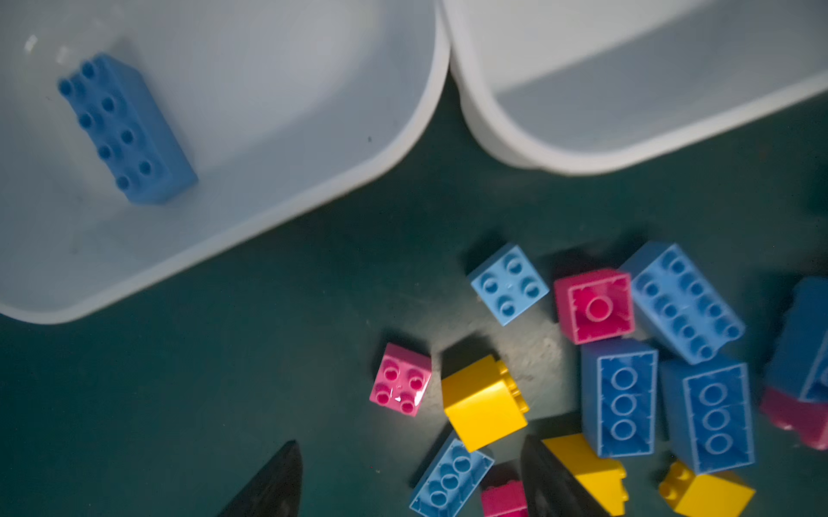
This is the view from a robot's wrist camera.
Suppose the chunky yellow plastic brick near 717,494 gets packed so it sits right over the small pink brick near 504,499. In the photo, does the chunky yellow plastic brick near 717,494 move left or right?
left
If the photo were rotated a quarter turn counterclockwise, would the pink lego near 593,297 end up nearer the top or bottom?
top
Making a two-panel strip of the chunky yellow plastic brick near 717,494 and the small pink brick near 504,499 arranged as they are in the photo, which panel goes on the right, the small pink brick near 504,499 or the chunky yellow plastic brick near 717,494?
the chunky yellow plastic brick
